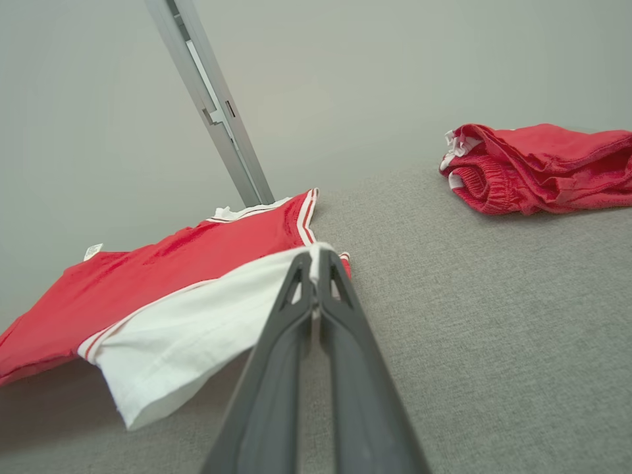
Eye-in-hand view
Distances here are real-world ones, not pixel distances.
Question: Calculate the distance from the spot at (614, 455) to the spot at (417, 143).
Answer: 68.3 centimetres

Question: Please give distance of the spot at (504, 264) from the spot at (401, 310).
Answer: 8.6 centimetres

Question: Which one is closer up, the spot at (614, 455) or the spot at (284, 145)?
Answer: the spot at (614, 455)

Question: Depth estimate for the spot at (401, 310), please.
Answer: 24.0 centimetres

Question: I'm checking: the spot at (494, 160) further than 20 centimetres from the camera?
Answer: yes

Question: So is the spot at (417, 143) further from the camera than 150 centimetres, would you say?
Answer: no

Question: At what distance from the camera does the spot at (110, 131) appear?
Answer: 69.8 centimetres

Question: how far is the spot at (110, 131) from the spot at (284, 145) in real life
Answer: 39.0 centimetres

